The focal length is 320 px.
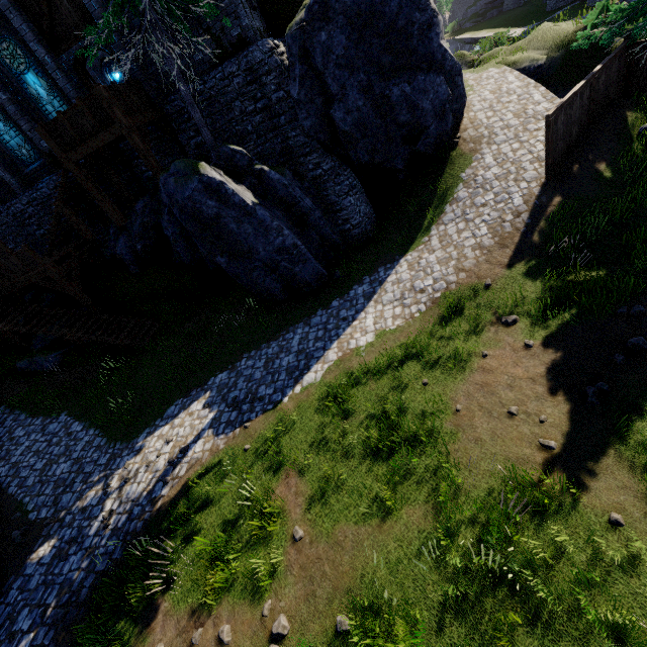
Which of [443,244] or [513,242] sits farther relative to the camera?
[443,244]

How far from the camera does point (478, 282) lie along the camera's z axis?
971 centimetres

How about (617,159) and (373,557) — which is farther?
(617,159)

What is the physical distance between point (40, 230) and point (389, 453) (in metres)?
20.9

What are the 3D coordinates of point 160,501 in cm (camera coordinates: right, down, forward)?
(-447, 488, 885)

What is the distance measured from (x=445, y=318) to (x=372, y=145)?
7.81m

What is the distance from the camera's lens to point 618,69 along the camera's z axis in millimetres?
11461

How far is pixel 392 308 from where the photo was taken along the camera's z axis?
10.8 meters

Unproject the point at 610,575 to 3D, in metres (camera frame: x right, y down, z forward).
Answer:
(4.00, 3.52, 4.52)

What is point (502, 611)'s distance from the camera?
189 inches

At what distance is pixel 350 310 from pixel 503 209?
6.11 m

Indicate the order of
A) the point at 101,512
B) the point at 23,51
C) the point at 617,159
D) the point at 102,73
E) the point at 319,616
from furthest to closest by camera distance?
the point at 102,73, the point at 23,51, the point at 617,159, the point at 101,512, the point at 319,616

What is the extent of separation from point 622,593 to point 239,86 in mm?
17244

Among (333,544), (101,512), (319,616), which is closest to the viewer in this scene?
(319,616)

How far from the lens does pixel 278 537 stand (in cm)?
690

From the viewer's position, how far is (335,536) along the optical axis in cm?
647

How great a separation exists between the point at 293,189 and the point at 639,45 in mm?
13194

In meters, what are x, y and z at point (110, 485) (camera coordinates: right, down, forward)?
(-6.63, 5.06, 10.09)

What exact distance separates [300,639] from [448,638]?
7.69 feet

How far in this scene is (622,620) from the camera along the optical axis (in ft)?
13.4

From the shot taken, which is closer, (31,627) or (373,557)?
(373,557)

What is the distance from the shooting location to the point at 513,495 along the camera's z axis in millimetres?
5680

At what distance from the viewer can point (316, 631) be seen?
5.51 metres
